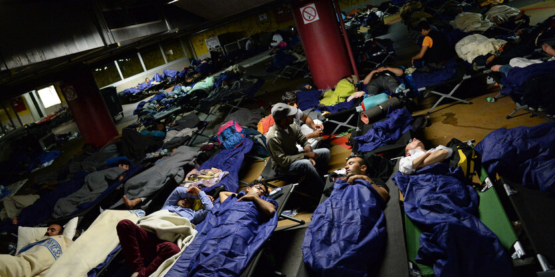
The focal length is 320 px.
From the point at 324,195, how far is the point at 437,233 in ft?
4.43

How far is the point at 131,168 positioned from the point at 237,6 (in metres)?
4.76

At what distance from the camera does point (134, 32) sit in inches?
241

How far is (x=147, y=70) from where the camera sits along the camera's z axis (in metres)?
21.1

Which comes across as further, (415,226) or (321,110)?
(321,110)

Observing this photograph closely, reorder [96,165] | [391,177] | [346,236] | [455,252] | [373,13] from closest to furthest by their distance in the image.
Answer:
[455,252] < [346,236] < [391,177] < [96,165] < [373,13]

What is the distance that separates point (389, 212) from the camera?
2793mm

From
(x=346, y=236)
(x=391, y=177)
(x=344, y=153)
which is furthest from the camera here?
(x=344, y=153)

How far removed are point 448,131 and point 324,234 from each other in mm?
3188

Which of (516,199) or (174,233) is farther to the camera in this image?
(174,233)

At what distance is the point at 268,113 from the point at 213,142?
5.54 ft

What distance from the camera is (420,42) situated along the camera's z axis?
7.12 meters

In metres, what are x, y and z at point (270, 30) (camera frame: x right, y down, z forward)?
(-0.43, -6.95, 20.69)

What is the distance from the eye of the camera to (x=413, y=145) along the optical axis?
3.53 meters

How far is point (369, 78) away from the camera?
616 centimetres

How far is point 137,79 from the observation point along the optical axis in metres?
20.2

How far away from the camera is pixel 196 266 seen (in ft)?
9.32

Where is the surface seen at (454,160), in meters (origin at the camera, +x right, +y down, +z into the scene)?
(1.69, 0.21, 3.04)

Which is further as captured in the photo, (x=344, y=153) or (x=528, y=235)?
(x=344, y=153)

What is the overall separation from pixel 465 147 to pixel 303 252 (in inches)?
74.5

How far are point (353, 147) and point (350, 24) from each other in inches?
447

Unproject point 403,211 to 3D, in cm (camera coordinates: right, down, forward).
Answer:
(116, 67, 296)

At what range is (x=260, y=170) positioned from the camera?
18.8ft
